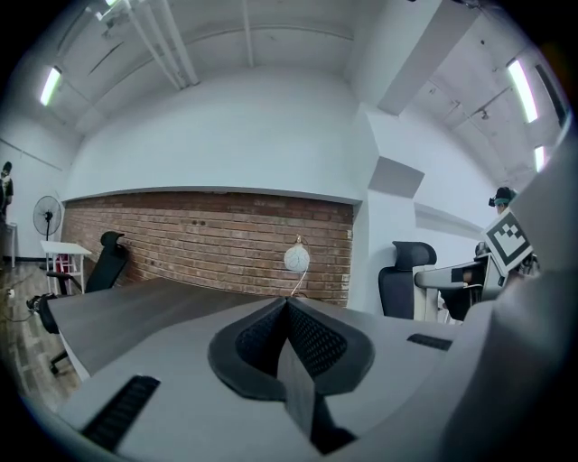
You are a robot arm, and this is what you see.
> If I'm looking through this camera, how far away is the point at (325,226) (millimetres)? Just the number.
915
> In terms of distance to the camera, which is greater: the point at (367,284) or the point at (179,129)?
point at (179,129)
> For this image, determine the depth of the point at (392,141). Give it in millimetres. Just the number.
624
> distance camera the point at (320,195)
Give it in millimetres. Just the number.
806
> What is the distance between the point at (324,267) and the point at (367,284), measured point to point (millimetres)? Just the number.
292
> What is the distance between the camera and the point at (235,269) (millimetres)? Just the number.
863
> What depth would a depth sensor at the camera report for the point at (324,267) (millimetres)? Just the number.
887
> How far is it from the point at (325,226) over to the point at (179,129) (millimetres)? Just the number.
1460
